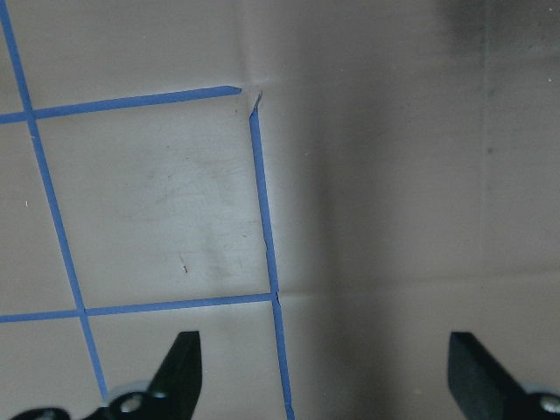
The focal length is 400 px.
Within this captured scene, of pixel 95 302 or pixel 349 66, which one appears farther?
pixel 95 302

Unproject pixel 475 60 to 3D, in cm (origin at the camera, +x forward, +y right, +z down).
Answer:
(40.3, 19.1, -14.8)

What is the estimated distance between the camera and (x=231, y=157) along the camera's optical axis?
1.436ft

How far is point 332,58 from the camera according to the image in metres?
0.408

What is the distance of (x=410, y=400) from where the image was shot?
512mm

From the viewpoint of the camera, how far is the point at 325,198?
44.6cm

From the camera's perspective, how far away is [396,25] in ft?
1.306

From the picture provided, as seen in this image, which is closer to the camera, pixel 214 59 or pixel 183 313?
pixel 214 59

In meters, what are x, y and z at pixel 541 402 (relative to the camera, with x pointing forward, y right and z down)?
(0.101, 0.064, 0.048)

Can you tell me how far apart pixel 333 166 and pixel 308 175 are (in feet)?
0.095

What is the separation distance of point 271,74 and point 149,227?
21.7cm

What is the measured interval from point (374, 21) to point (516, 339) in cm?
40.0

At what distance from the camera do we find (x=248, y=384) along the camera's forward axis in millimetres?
512

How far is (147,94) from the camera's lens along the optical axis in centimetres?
42.2

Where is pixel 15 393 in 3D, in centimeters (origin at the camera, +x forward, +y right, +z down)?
(52.6, -35.1, 24.1)

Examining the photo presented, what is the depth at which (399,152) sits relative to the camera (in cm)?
43.0

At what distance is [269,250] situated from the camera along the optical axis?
46.4 cm

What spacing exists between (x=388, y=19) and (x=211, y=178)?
24.2 cm

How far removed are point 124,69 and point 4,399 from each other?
458 millimetres

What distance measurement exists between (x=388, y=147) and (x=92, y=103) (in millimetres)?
316

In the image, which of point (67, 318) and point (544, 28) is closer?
point (544, 28)
